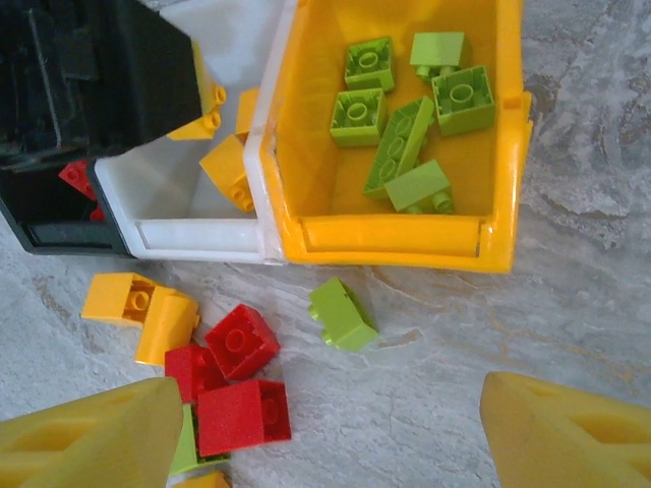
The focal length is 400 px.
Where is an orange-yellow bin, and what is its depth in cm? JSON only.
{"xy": [387, 239], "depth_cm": 20.3}
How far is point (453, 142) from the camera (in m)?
0.249
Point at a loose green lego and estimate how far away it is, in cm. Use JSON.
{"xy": [344, 313], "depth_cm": 20.4}
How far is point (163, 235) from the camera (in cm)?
25.8
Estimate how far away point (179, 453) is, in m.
0.206
